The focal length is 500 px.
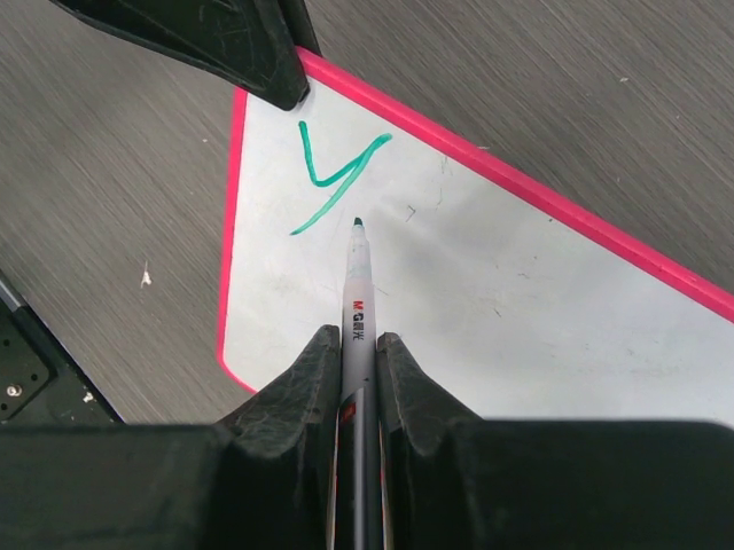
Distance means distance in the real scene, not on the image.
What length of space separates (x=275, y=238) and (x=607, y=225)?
5.82 inches

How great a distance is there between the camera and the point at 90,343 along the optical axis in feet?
1.419

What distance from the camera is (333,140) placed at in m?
0.187

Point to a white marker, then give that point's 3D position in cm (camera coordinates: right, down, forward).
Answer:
(357,279), at (-0.3, 0.1, 15.7)

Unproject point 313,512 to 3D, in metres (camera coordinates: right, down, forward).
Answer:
(-0.008, 0.034, 0.071)

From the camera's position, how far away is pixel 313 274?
24.8 centimetres

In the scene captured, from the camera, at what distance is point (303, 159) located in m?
0.202

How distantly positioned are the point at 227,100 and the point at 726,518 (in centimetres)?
43.9

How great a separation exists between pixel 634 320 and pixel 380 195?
10.4 centimetres

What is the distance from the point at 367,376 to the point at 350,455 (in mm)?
26

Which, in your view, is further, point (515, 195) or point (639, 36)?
point (639, 36)

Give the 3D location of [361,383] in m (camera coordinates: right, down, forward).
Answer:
(-0.001, 0.027, 0.121)

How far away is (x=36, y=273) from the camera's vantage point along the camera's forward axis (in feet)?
1.439

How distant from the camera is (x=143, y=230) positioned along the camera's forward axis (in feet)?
1.394

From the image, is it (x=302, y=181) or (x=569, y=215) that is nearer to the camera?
(x=569, y=215)

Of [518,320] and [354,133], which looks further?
[518,320]

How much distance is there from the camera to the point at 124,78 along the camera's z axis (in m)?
0.426

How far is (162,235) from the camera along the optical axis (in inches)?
16.64
